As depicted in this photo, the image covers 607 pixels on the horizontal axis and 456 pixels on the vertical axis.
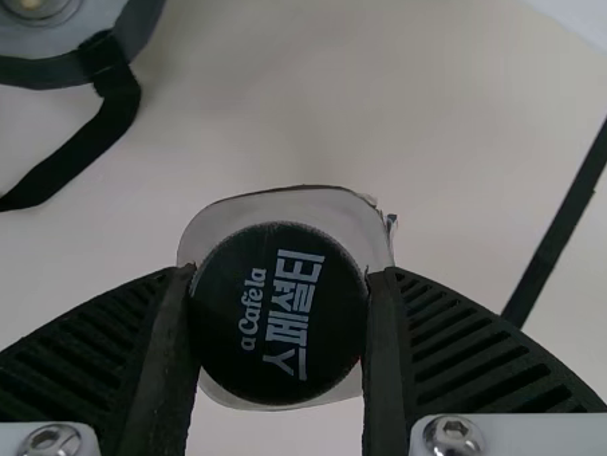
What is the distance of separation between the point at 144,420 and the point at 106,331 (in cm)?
2.6

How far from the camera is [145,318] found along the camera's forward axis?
0.10m

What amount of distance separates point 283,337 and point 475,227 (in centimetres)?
31.8

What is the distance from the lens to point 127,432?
72mm

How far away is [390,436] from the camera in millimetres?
70

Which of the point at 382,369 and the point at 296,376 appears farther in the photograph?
the point at 296,376

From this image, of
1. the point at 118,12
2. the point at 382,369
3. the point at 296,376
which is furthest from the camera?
the point at 118,12

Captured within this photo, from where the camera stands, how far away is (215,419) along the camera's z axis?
1.155 feet

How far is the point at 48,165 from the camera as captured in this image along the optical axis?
382 millimetres

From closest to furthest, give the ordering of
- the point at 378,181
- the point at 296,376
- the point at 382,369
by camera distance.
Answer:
the point at 382,369 → the point at 296,376 → the point at 378,181

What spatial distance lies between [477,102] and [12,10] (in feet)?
1.09

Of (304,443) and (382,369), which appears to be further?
(304,443)

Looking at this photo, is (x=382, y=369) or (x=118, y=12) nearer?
(x=382, y=369)

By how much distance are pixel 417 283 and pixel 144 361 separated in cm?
5.7

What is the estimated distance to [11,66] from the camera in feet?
1.02

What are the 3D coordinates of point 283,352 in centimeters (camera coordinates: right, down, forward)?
(-0.4, 2.5, 10.8)

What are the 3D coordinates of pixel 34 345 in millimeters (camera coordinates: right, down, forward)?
(-45, 19, 88)

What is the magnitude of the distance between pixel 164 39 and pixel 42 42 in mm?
98

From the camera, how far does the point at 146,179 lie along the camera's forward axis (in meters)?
0.39

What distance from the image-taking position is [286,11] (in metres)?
0.42

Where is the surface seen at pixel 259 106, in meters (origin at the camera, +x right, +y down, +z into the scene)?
(-0.033, -0.092, 0.404)

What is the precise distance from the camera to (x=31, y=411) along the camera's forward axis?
76 millimetres
